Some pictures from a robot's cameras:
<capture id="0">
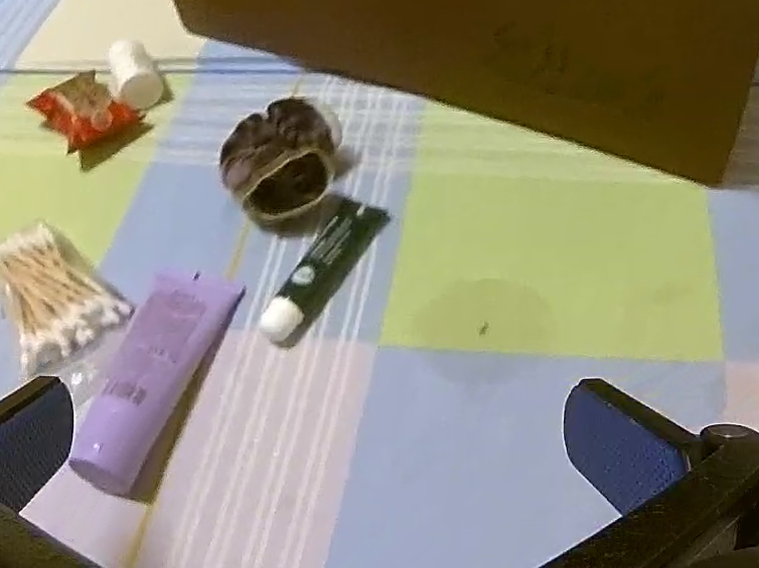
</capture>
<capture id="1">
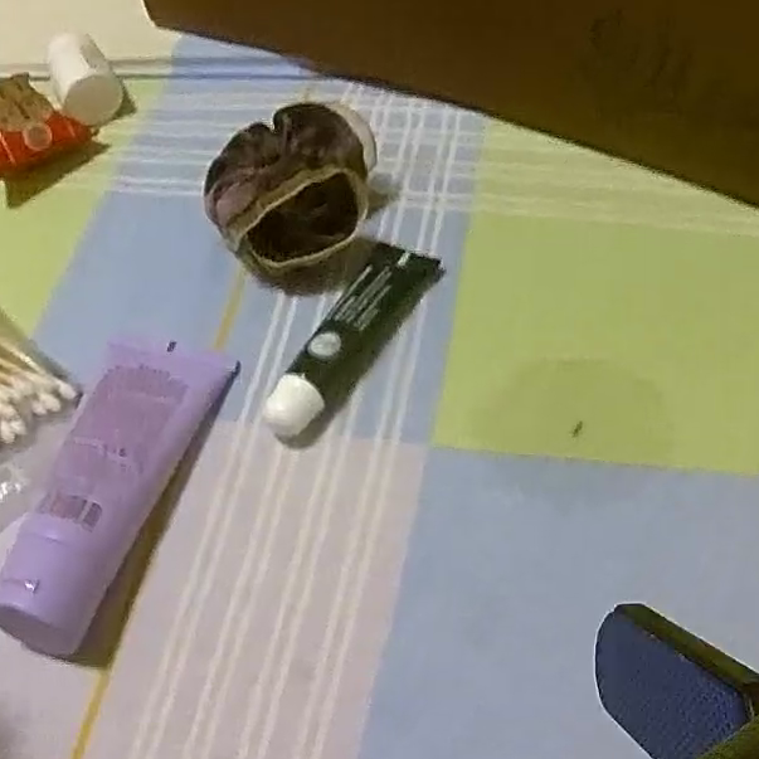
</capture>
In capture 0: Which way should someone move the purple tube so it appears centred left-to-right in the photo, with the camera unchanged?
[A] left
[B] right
B
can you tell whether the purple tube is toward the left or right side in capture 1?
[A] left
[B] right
A
